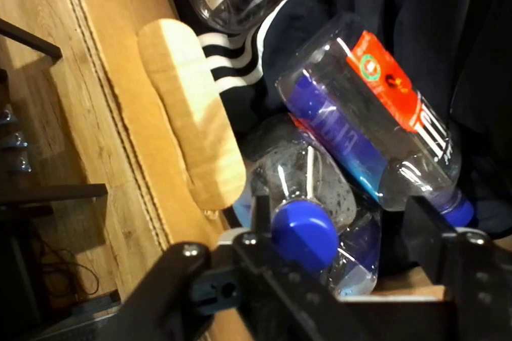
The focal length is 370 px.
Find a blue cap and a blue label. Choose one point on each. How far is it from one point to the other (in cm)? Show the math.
Blue cap: at (303, 231), depth: about 16.1 cm
Blue label: at (342, 138), depth: about 24.7 cm
Offset in the image plane: about 6.0 cm
Depth offset = 24.7 - 16.1 = 8.6 cm
Total distance = sqrt(offset in the image plane^2 + depth offset^2) = sqrt(6.0^2 + 8.6^2) = 10.5 cm
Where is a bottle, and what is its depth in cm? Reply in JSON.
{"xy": [351, 97], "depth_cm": 22.9}
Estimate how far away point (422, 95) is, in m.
0.262
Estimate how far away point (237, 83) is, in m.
0.298
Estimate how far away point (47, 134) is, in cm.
137.7
